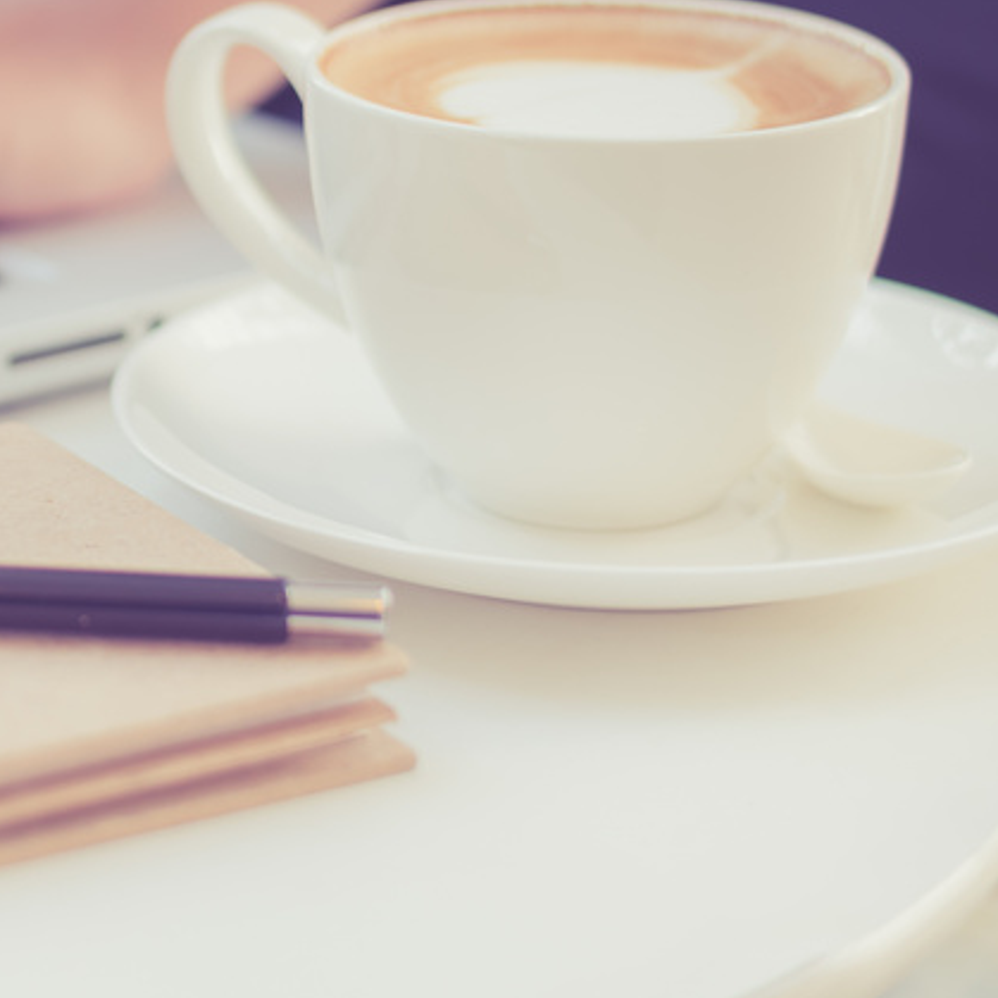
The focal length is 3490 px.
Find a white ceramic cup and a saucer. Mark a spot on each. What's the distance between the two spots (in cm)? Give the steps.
White ceramic cup: at (563, 260), depth ≈ 48.0 cm
Saucer: at (768, 541), depth ≈ 50.6 cm
Offset in the image plane ≈ 5.3 cm
Depth offset = 50.6 - 48.0 = 2.6 cm
Distance = √(offset in the image plane² + depth offset²) = √(5.3² + 2.6²) = 5.9 cm
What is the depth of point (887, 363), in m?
0.56
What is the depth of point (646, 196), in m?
0.47
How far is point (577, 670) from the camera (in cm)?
48.6
